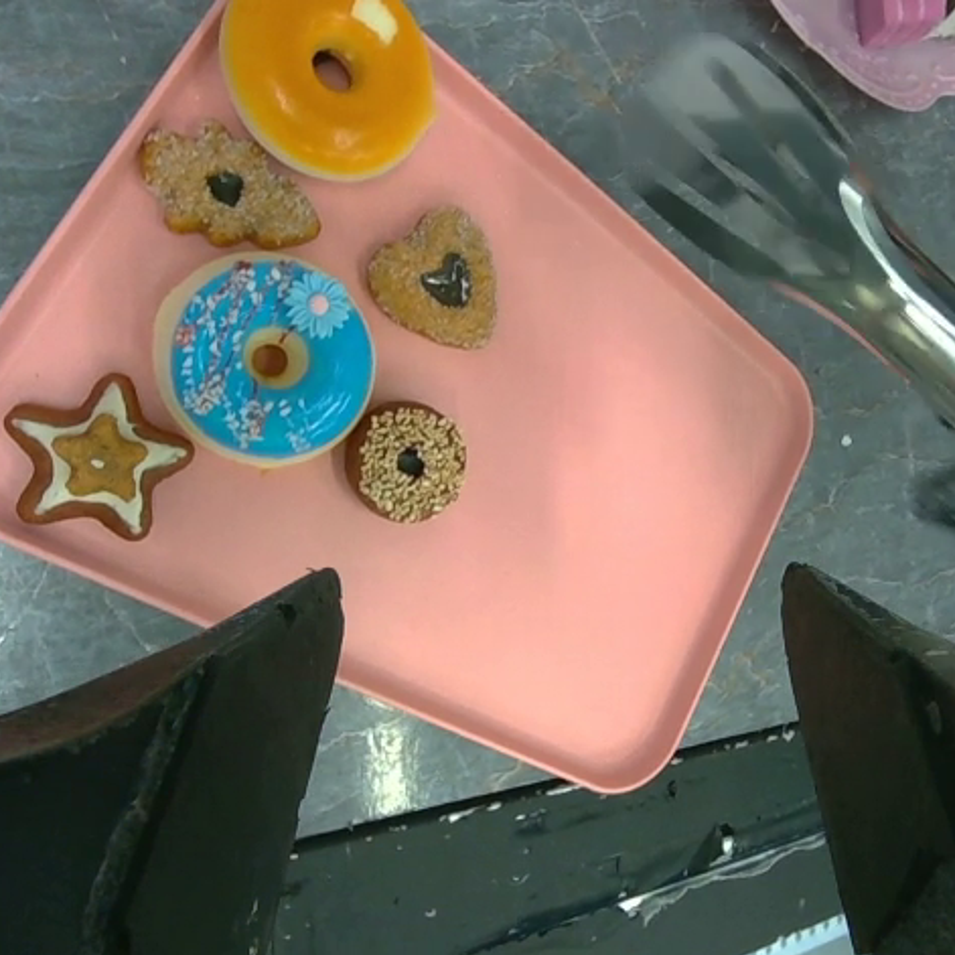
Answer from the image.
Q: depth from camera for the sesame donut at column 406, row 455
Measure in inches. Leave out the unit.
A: 11.4
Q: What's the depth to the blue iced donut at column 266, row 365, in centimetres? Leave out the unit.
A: 25.3
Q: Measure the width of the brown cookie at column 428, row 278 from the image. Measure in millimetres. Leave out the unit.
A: 46
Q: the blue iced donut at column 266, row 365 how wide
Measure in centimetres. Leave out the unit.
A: 6.6
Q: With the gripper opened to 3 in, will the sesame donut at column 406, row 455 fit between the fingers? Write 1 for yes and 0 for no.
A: 1
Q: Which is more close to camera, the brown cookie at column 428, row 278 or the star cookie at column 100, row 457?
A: star cookie
